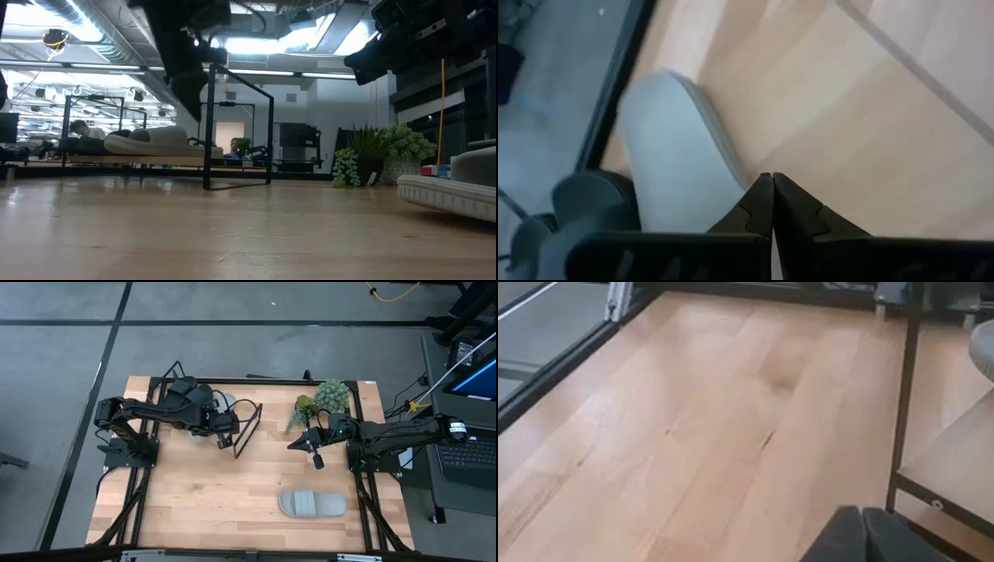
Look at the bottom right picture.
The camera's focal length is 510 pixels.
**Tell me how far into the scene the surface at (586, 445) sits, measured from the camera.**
The surface at (586, 445) sits about 17.6 inches away.

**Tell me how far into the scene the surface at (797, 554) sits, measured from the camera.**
The surface at (797, 554) sits about 13.0 inches away.

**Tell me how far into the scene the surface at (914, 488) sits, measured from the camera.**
The surface at (914, 488) sits about 12.4 inches away.

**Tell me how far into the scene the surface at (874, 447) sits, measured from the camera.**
The surface at (874, 447) sits about 16.5 inches away.

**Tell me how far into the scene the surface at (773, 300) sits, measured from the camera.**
The surface at (773, 300) sits about 26.9 inches away.

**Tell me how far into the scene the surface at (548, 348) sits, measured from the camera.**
The surface at (548, 348) sits about 102.8 inches away.

